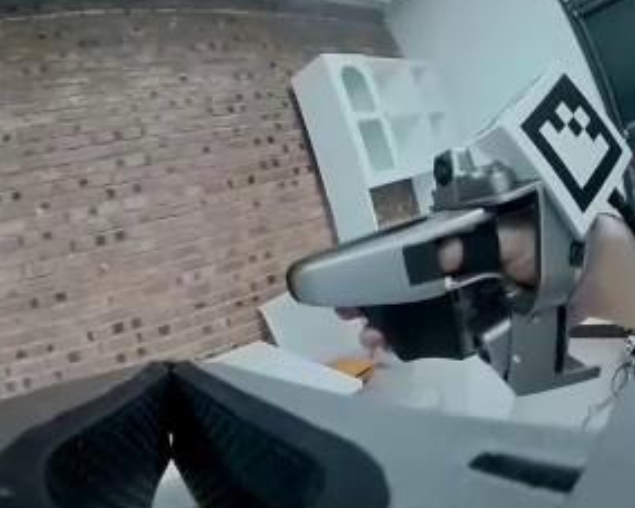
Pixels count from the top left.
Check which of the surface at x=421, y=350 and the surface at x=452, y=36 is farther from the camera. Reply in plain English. Measured from the camera, the farther of the surface at x=421, y=350 and the surface at x=452, y=36 is the surface at x=452, y=36.
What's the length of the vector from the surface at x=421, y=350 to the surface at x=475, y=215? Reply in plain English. The segment joining the surface at x=421, y=350 and the surface at x=475, y=215 has a length of 0.10 m.
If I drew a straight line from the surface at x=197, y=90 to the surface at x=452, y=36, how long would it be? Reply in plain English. In the real scene, the surface at x=197, y=90 and the surface at x=452, y=36 are separated by 1.97 m, point to point.
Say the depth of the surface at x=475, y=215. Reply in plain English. As far as I can tell, the surface at x=475, y=215 is 0.18 m from the camera.
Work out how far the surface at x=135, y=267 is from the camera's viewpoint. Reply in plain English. The surface at x=135, y=267 is at a depth of 1.22 m.
